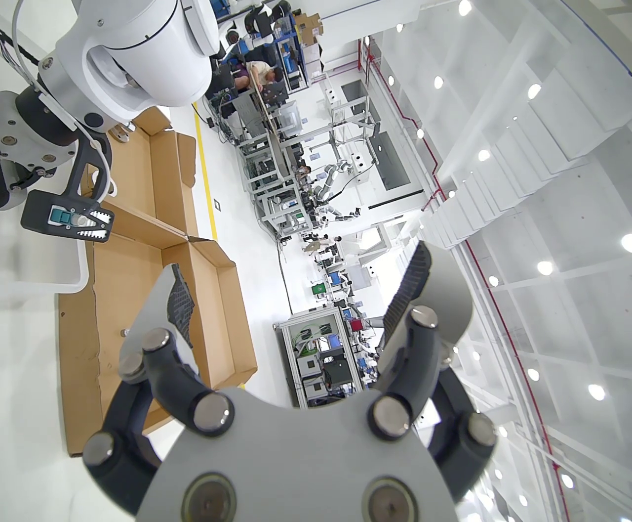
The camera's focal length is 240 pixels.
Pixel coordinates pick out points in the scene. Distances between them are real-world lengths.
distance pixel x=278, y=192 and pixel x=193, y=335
Roughly 365.8 cm in a straight line.
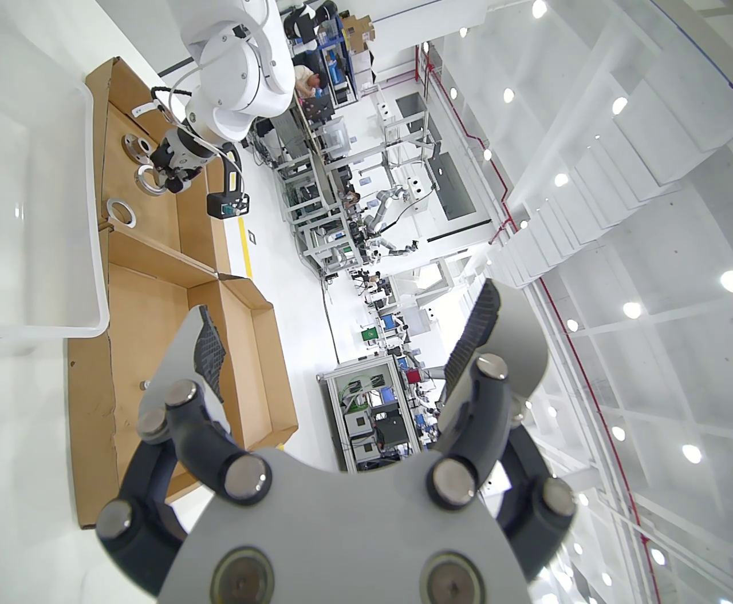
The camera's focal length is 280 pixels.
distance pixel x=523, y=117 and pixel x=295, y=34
Roughly 336.6 cm in a straight line.
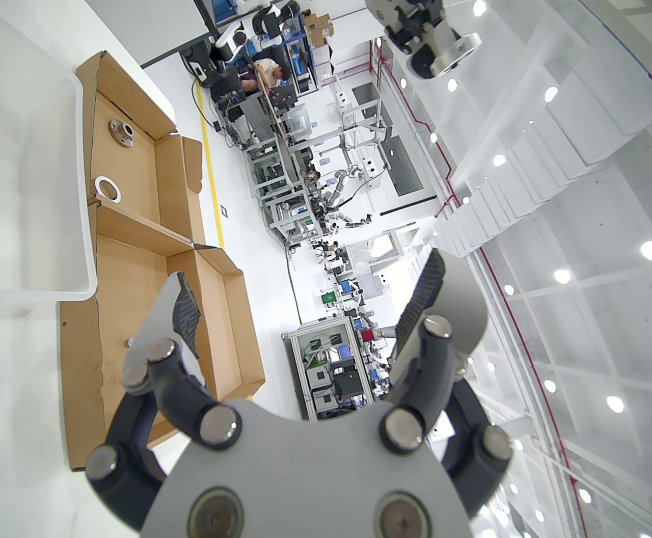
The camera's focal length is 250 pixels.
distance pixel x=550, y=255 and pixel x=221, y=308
Roughly 470.2 cm in a straight line.
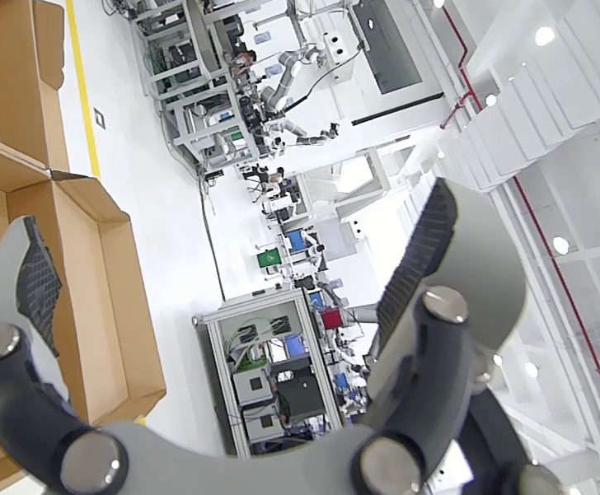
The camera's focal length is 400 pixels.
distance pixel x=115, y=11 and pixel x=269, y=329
Roughly 305.4 cm in a straight line.
